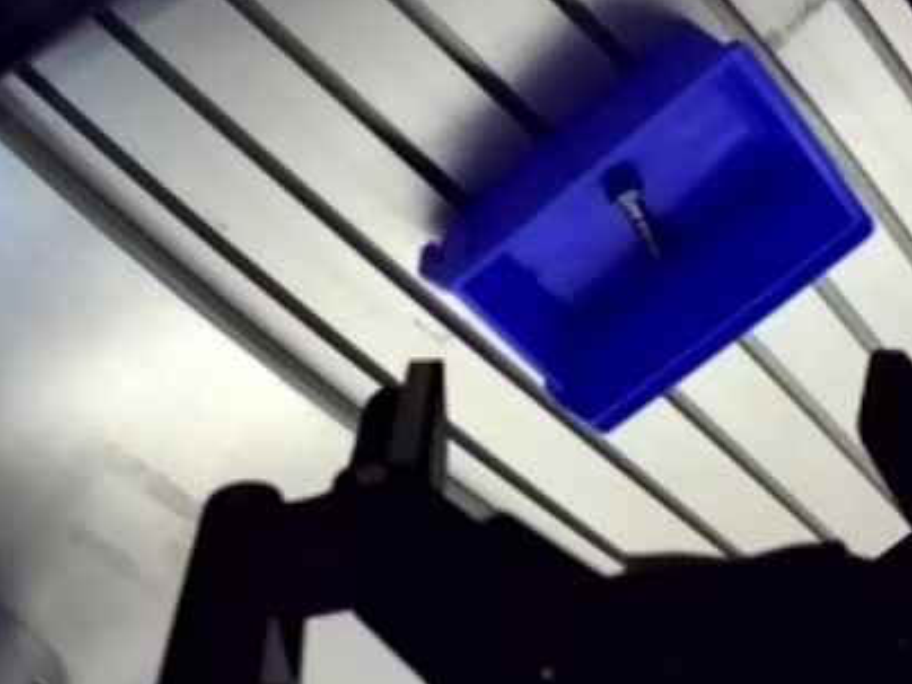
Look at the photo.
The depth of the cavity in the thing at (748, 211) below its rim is 0.072 m.
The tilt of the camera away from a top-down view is 30°.
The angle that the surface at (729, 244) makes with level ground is 83°.
